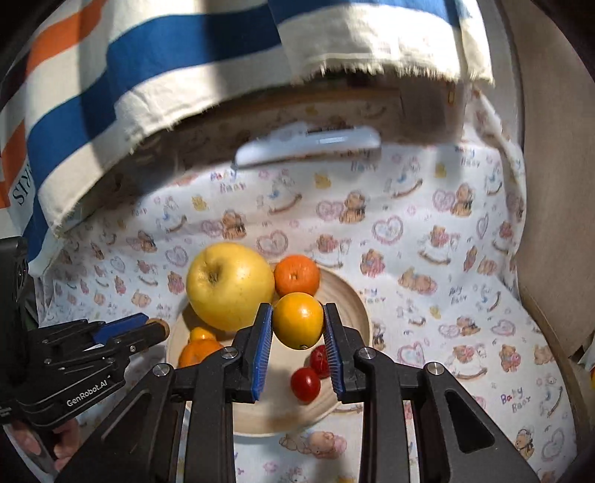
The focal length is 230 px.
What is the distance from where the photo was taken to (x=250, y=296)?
0.184 metres

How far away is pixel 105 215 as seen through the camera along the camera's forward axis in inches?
9.31

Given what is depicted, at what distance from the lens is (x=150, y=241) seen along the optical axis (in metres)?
0.256

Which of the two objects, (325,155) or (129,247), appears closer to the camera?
(325,155)

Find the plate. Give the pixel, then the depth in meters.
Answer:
[357,308], 0.204 meters

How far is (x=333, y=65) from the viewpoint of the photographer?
114 mm

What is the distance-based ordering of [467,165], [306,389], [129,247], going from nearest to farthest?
[306,389] < [467,165] < [129,247]

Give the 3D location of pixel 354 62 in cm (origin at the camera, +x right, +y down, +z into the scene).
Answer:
(3.7, -12.2, 10.7)

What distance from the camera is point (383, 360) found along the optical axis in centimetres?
7.2

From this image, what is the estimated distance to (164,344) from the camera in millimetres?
220

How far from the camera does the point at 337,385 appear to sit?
6.9cm

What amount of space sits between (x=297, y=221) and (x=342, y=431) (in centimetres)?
20.4

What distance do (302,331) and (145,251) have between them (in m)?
0.270

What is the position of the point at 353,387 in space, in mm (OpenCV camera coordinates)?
(18, 45, 64)

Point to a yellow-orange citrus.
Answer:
[298,325]

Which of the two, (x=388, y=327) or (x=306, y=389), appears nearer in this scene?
(x=306, y=389)

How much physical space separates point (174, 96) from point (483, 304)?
40.0 cm

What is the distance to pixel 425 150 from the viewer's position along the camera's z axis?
190 mm

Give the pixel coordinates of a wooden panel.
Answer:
(550, 186)

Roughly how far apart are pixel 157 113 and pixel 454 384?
9.38 inches
